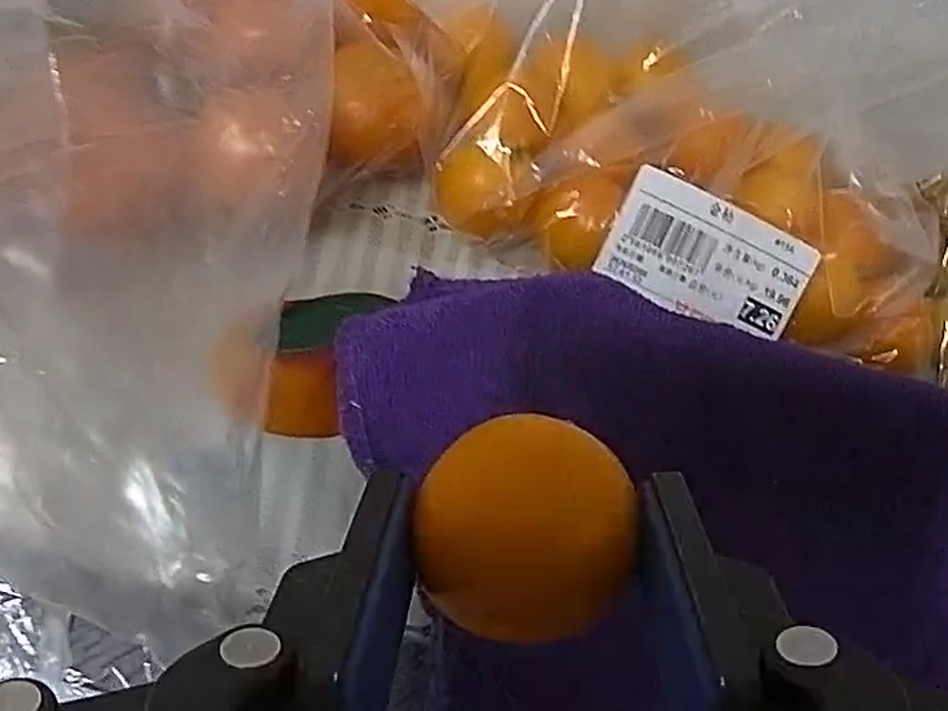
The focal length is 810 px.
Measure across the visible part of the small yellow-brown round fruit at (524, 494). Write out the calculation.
Actual size ≈ 3.4 cm
Opposite edges: (524, 414), (524, 642)
Size in pixels = 642 - 414 = 228 px
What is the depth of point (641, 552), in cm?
11.1
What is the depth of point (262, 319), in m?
0.168
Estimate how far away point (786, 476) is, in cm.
19.6
